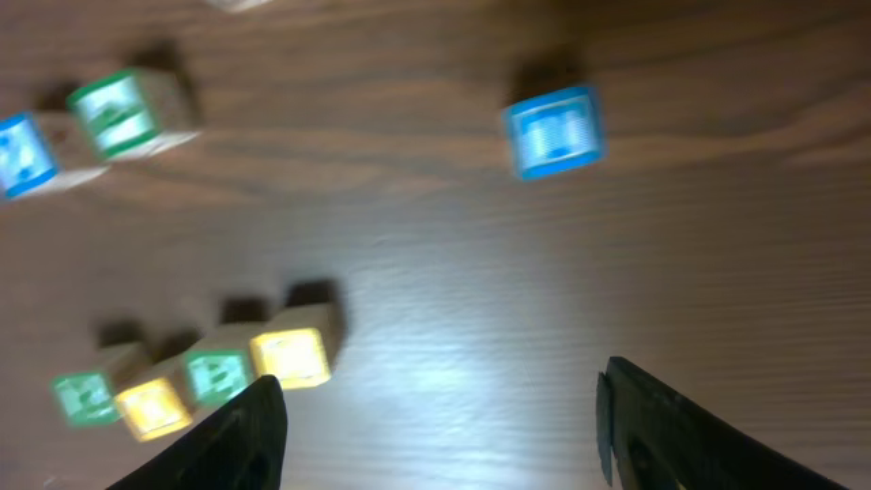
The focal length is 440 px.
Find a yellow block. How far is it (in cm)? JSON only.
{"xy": [150, 403], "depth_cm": 22.7}
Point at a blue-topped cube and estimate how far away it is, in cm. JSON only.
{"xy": [551, 121], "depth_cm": 17.1}
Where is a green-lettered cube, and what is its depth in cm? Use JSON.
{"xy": [131, 108], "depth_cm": 18.5}
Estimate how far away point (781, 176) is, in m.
0.199
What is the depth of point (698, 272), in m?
0.214
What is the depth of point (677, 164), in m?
0.201
